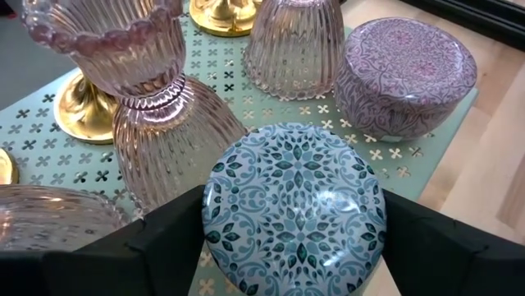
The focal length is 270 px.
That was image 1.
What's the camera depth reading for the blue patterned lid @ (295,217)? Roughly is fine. About 0.08 metres.
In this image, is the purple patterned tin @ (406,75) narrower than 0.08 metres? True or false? True.
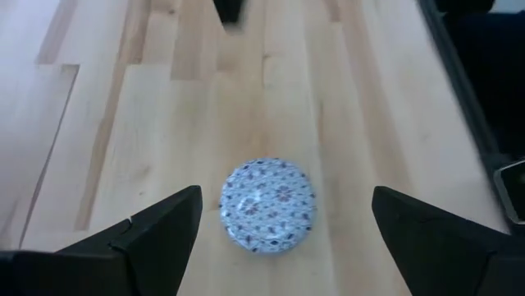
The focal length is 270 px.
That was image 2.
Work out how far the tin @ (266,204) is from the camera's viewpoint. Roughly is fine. About 0.16 metres.
